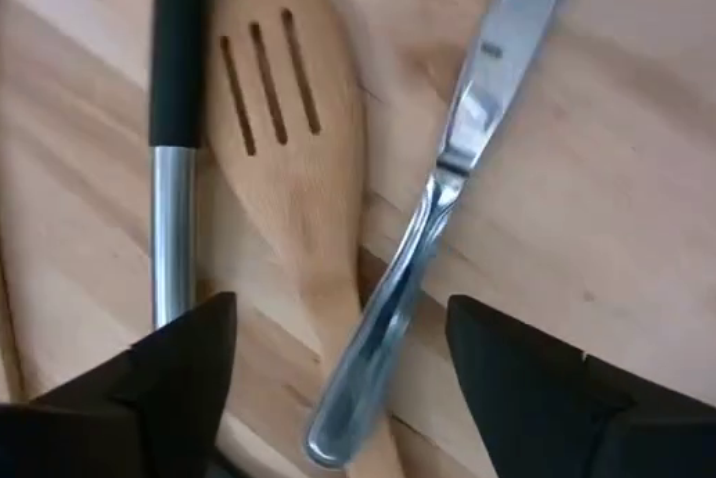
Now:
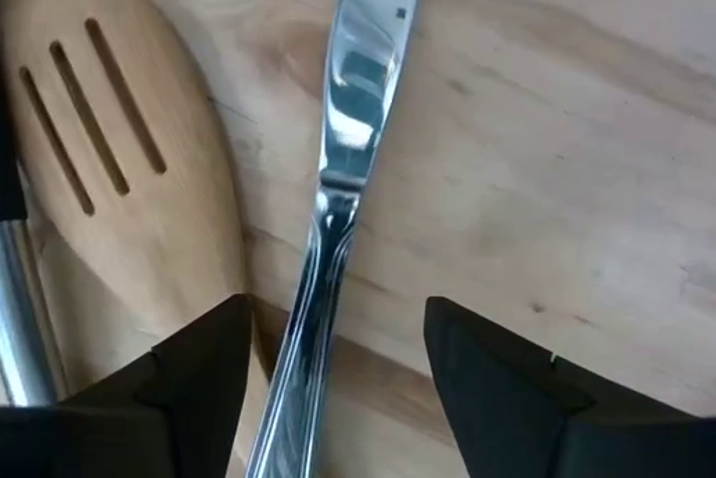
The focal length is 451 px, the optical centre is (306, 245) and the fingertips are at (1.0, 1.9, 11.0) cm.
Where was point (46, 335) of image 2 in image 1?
[192, 246]
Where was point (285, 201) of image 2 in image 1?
[402, 176]
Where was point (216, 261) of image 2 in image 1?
[342, 208]
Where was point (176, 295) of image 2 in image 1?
[303, 231]
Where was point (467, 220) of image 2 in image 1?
[544, 215]
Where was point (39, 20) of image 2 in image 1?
[245, 3]
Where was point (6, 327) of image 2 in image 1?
[165, 233]
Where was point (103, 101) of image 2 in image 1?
[283, 72]
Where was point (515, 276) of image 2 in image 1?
[574, 267]
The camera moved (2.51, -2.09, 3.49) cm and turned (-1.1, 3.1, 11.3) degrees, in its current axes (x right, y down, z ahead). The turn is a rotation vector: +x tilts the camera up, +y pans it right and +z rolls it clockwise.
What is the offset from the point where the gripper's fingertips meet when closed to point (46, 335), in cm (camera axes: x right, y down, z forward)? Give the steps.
Same point in image 1: (192, 246)
Lens distortion: small
Without the rotation = (192, 246) rotated by (1.1, -3.1, -11.3) degrees = (167, 262)
Disparity in x = 167 - 46 = 121 px
Pixels from centre = 167 - 306 = -139 px
Depth = (focal length · move right - pixels from centre · move ahead) / disparity = (451 · 2.51 - (-139) · 3.49) / 121 = (1132.01 - (-485.11)) / 121 = 1617.12 / 121 = 13.4 cm
Right of the camera = (x - centre x) · depth / focal length = (46 - 306) · 13.4 / 451 = -7.7 cm
Down from the camera = (y - centre y) · depth / focal length = (335 - 245) · 13.4 / 451 = 2.7 cm
Offset = (right, down, depth) - fingertips = (-7.7, 2.7, 13.4) - (1.0, 1.9, 11.0) = (-8.7, 0.8, 2.4) cm
Would the fingertips close on that exact spot? no
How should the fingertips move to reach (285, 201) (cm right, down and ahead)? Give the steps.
Same point in image 1: (402, 176)
Lens distortion: small
Without the rotation = (402, 176) rotated by (1.1, -3.1, -11.3) degrees = (361, 153)
Disparity in x = 361 - 285 = 76 px
Pixels from centre = 361 - 306 = 55 px
Depth = (focal length · move right - pixels from centre · move ahead) / disparity = (451 · 2.51 - 55 · 3.49) / 76 = (1132.01 - 191.95) / 76 = 940.06 / 76 = 12.4 cm
Right of the camera = (x - centre x) · depth / focal length = (285 - 306) · 12.4 / 451 = -0.6 cm
Down from the camera = (y - centre y) · depth / focal length = (201 - 245) · 12.4 / 451 = -1.2 cm
Offset = (right, down, depth) - fingertips = (-0.6, -1.2, 12.4) - (1.0, 1.9, 11.0) = (-1.6, -3.1, 1.4) cm
Would the fingertips close on that exact spot? no
